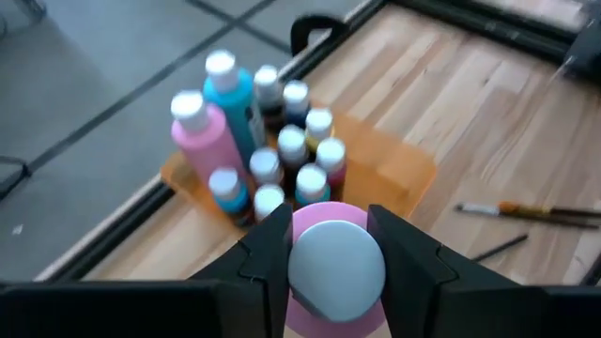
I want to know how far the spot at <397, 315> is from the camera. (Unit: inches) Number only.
3.0

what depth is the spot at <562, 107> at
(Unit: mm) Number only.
427

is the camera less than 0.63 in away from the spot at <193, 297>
Nope.

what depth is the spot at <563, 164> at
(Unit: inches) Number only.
15.0

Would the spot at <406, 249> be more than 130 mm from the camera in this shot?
Nope.

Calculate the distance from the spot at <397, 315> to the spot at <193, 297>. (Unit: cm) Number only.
6.1

